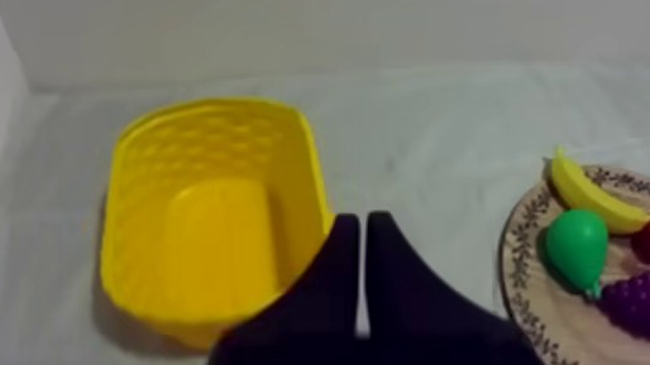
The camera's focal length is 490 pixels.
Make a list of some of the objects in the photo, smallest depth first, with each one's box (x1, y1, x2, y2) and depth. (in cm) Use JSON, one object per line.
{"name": "green toy pear", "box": [544, 210, 608, 299], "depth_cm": 45.7}
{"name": "yellow plastic basket", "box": [100, 100, 334, 350], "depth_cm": 52.5}

